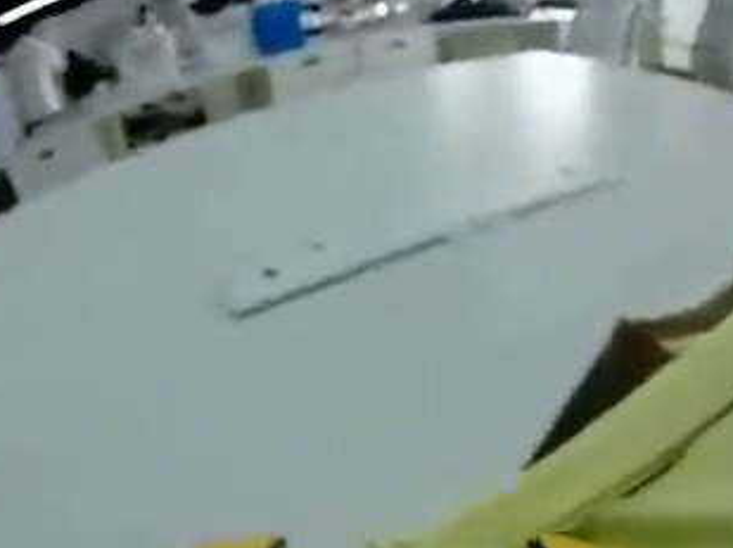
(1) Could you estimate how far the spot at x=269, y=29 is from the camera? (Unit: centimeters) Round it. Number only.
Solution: 203
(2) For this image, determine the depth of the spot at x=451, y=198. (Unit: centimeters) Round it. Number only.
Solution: 34
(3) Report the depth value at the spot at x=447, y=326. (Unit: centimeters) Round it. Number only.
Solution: 22
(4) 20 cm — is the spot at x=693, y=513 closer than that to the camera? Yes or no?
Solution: yes
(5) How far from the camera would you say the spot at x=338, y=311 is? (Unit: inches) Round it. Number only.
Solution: 10
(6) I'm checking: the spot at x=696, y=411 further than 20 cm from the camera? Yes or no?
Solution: no
